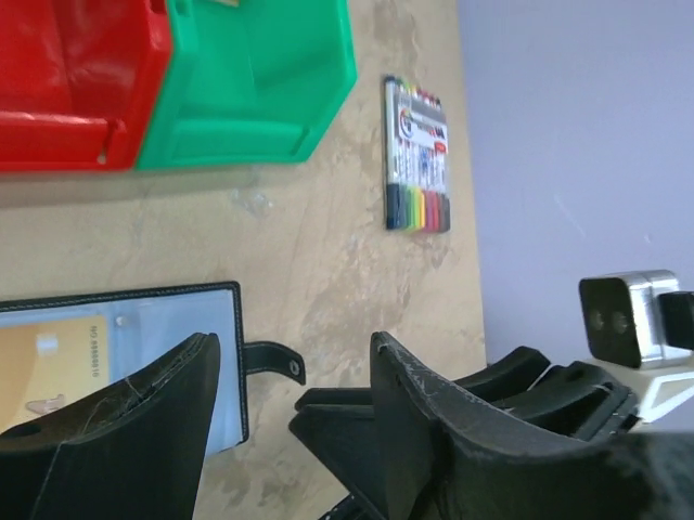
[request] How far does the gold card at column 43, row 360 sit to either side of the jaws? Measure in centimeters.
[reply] left 11.9
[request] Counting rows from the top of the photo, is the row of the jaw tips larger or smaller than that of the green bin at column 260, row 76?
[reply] larger
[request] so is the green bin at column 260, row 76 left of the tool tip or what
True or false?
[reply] true
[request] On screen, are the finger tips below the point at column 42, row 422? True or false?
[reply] false
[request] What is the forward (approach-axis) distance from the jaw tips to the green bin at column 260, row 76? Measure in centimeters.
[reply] 21.5
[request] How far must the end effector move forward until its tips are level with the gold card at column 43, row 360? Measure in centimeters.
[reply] 3.0
